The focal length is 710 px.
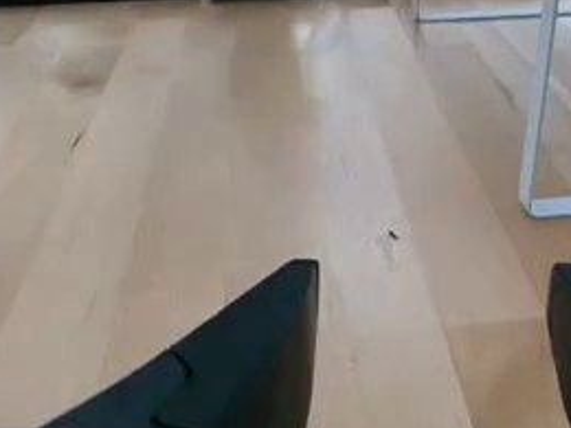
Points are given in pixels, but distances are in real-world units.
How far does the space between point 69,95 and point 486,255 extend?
32.8cm

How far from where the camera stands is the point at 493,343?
288 mm

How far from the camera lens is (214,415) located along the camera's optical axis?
6.4 centimetres

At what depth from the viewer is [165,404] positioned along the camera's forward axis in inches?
2.60

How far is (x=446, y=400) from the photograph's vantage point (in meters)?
0.27

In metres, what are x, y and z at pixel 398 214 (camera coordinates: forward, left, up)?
(0.370, -0.060, 0.000)

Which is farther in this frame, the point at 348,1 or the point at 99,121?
the point at 348,1

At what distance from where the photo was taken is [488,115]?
0.46 meters

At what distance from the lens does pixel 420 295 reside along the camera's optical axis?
1.038ft

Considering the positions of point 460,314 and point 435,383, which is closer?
point 435,383

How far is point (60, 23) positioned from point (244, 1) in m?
0.17

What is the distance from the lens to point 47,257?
1.193 ft

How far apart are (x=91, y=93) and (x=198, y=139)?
11.5 cm

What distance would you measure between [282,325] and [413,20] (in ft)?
1.87

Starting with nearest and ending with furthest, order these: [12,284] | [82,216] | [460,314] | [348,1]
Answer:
[460,314] < [12,284] < [82,216] < [348,1]

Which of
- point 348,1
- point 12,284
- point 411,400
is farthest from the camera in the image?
point 348,1

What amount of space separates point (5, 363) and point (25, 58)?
0.35 m

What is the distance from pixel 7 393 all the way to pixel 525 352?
20.3 centimetres

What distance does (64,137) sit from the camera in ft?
1.53

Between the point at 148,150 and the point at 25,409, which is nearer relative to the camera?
the point at 25,409

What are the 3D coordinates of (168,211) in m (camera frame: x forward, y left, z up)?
(0.389, 0.061, 0.002)

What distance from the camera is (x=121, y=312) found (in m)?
0.33

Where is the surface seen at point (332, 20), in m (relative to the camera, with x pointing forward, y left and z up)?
(0.620, -0.043, 0.171)
